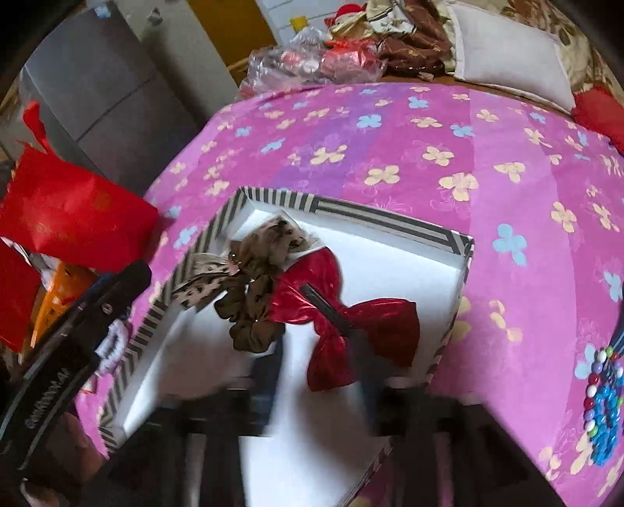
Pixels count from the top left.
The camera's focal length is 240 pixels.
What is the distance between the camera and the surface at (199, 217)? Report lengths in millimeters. About 306 millimeters
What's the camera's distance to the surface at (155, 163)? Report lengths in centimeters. About 86.8 centimeters
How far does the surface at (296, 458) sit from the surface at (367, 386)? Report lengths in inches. About 3.8 inches
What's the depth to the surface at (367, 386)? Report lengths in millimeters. About 81 millimeters
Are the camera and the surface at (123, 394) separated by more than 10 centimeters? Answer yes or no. Yes
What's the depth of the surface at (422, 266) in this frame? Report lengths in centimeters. About 16.3 centimeters
